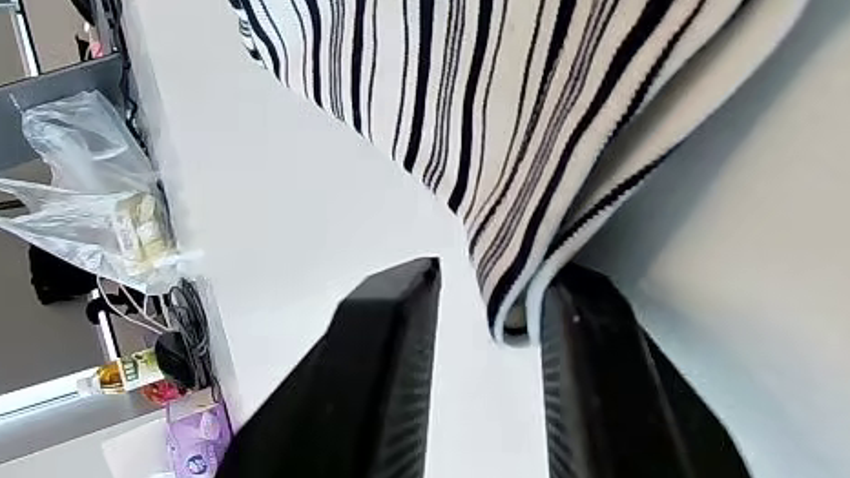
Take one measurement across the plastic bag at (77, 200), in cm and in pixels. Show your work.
Real size: about 18.8 cm
Opposite edges: (54, 254), (117, 114)
Size in pixels = sqrt((117 - 54)^2 + (254 - 114)^2) = 154 px
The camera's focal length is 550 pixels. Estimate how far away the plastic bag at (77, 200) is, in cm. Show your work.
Depth = focal length * real size / size in pixels = 550 * 18.8 / 154 = 67.1 cm
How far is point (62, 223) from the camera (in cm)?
64.4
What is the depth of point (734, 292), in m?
0.078
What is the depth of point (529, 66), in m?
0.089
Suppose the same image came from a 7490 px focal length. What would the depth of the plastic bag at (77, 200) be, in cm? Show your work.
Depth = focal length * real size / size in pixels = 7490 * 18.8 / 154 = 914.4 cm
